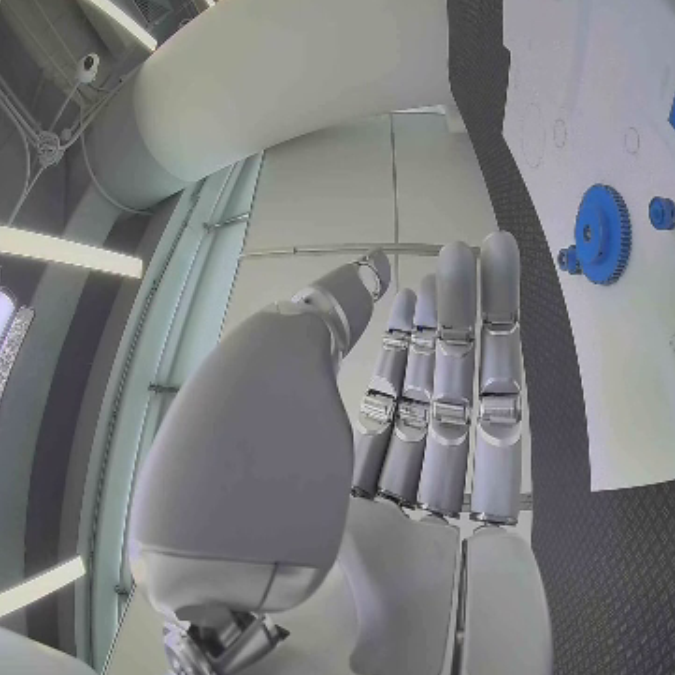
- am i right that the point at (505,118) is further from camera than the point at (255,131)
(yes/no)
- No.
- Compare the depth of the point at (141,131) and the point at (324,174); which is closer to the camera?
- The point at (141,131).
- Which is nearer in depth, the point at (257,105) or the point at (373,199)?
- The point at (257,105).
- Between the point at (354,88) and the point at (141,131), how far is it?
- 1274 mm.
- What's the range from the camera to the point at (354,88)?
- 1109 mm.
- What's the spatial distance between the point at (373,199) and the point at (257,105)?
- 831 mm.
